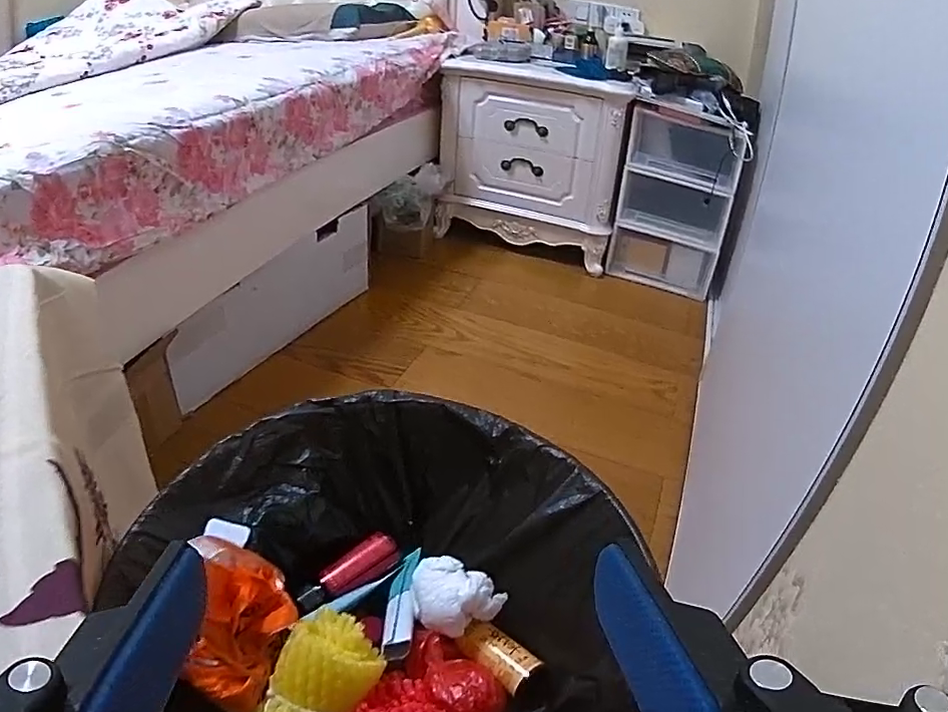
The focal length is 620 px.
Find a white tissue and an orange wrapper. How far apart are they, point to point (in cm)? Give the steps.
White tissue: at (453, 597), depth ≈ 29.7 cm
Orange wrapper: at (253, 611), depth ≈ 27.5 cm
Difference in the image plane ≈ 9.6 cm
Depth difference = 29.7 - 27.5 = 2.2 cm
Distance = √(difference in the image plane² + depth difference²) = √(9.6² + 2.2²) = 9.8 cm
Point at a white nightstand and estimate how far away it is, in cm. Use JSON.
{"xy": [531, 139], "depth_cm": 158.0}
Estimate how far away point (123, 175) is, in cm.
79.9
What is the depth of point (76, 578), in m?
0.187
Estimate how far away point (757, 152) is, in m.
1.397
